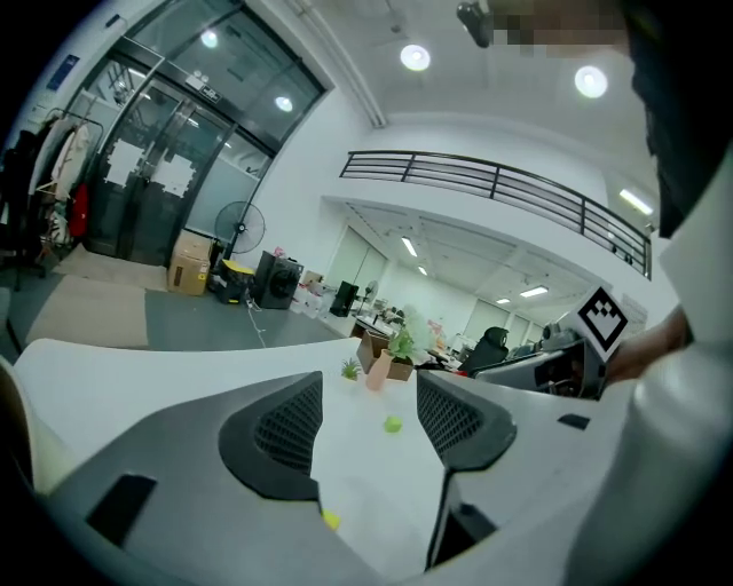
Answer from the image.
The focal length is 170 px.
If I'm looking through this camera, how far away is the surface at (369, 321)?
2.69 m
How much farther from the camera is the surface at (372, 234) than the surface at (340, 180)?
2.32 m
Measure how far the surface at (315, 171) and the surface at (353, 299) are from each other.
3.60 m
Compare the surface at (414, 342) with the surface at (379, 135): which one is closer to the camera?
the surface at (414, 342)
What's the camera's distance to the surface at (353, 299)?
5.32 m
